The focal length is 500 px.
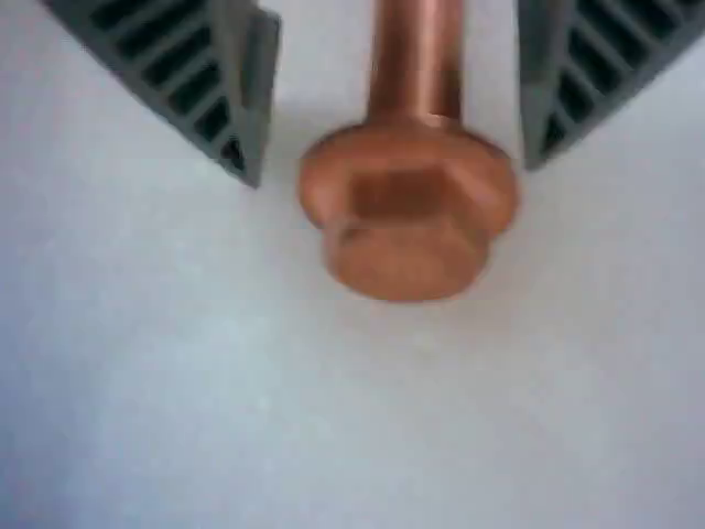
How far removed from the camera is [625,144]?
0.109 metres

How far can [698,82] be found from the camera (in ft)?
0.335

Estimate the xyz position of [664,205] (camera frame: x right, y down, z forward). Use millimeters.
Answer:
(75, -12, 116)

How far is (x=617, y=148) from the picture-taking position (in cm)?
10.9

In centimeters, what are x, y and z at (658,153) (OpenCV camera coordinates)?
(6.9, -2.3, 11.0)

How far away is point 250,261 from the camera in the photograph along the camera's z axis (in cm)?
12.5

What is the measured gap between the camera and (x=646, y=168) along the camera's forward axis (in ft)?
0.365

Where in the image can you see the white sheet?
(220, 420)

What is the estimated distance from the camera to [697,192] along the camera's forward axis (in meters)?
0.114

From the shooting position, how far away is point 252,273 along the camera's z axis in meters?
0.127

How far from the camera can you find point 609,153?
0.361ft

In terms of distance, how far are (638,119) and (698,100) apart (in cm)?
1.2

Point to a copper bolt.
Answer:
(408, 227)
